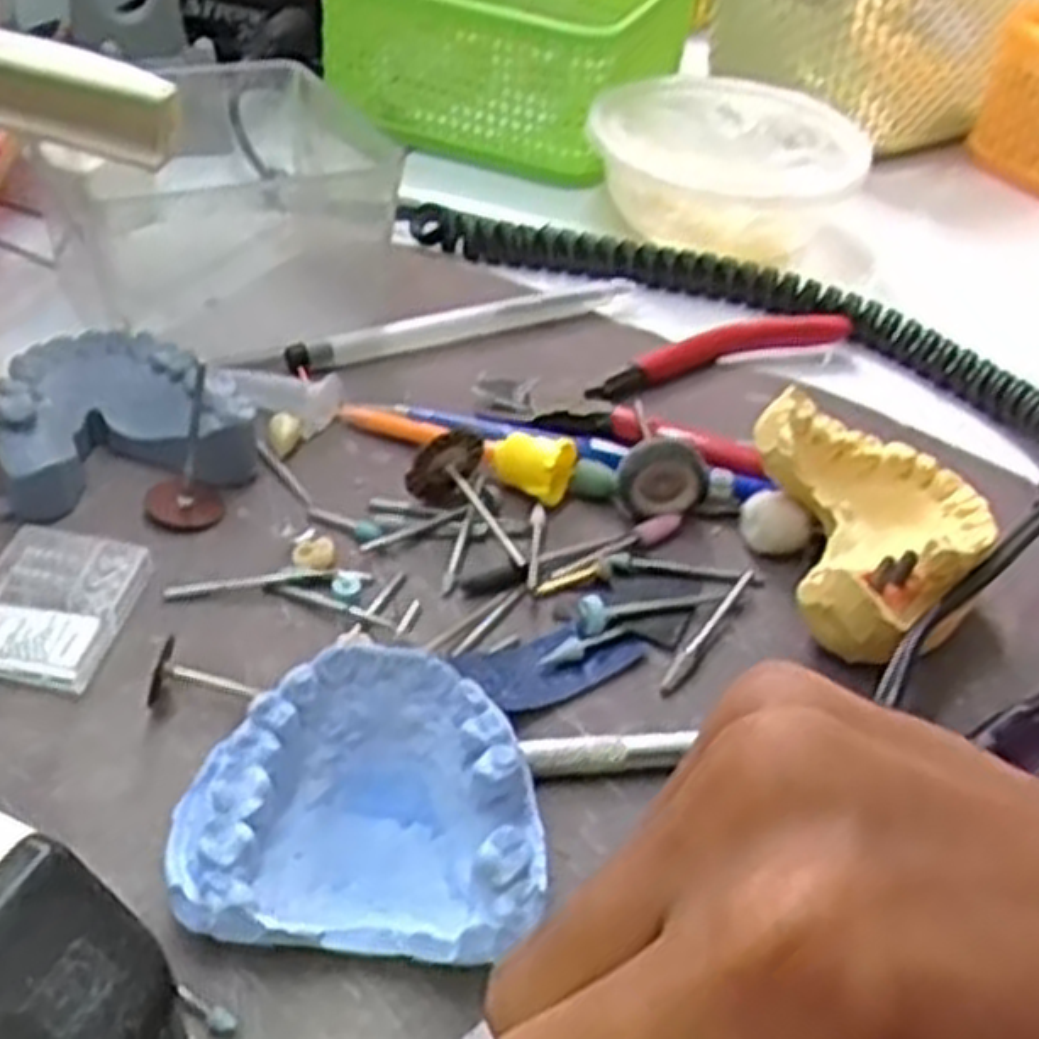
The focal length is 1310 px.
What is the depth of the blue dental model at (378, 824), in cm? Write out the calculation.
Edge pixels: (164, 853), (548, 853)
Real size ≈ 7.5 cm
Size in pixels = 548 − 164 = 384 px
Distance = focal length × real size / size in pixels = 1310 × 7.5 / 384 = 25.6 cm
